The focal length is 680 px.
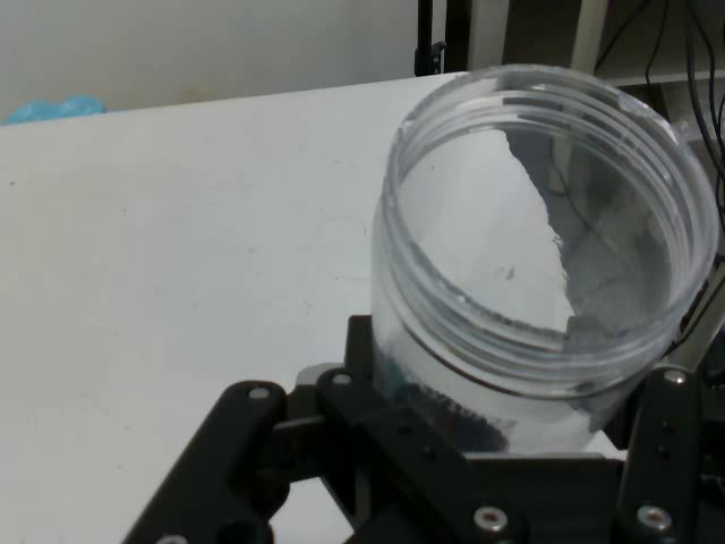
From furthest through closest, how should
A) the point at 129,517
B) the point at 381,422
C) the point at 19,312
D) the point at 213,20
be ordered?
the point at 213,20, the point at 19,312, the point at 129,517, the point at 381,422

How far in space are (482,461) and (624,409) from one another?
4.7 cm

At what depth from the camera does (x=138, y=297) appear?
0.589 metres

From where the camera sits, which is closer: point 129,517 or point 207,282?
point 129,517

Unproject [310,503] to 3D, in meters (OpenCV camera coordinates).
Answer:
(-0.035, 0.159, 0.469)

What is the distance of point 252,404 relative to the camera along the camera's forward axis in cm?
13.7

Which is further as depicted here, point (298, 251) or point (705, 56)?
point (705, 56)

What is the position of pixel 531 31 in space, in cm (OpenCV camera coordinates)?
(31.3, -44.6, 128.2)

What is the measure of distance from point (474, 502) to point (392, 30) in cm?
103.2

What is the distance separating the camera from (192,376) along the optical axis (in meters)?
0.537

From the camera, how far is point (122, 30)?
937 millimetres

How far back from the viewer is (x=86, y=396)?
1.744 feet

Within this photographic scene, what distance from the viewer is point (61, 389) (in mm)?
537

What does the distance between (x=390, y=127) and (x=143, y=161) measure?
254mm

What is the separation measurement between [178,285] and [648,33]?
1.017 m

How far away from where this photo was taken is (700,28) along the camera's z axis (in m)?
1.226

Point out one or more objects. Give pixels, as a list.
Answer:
- jar (532, 227)

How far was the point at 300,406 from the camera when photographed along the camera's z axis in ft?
0.478
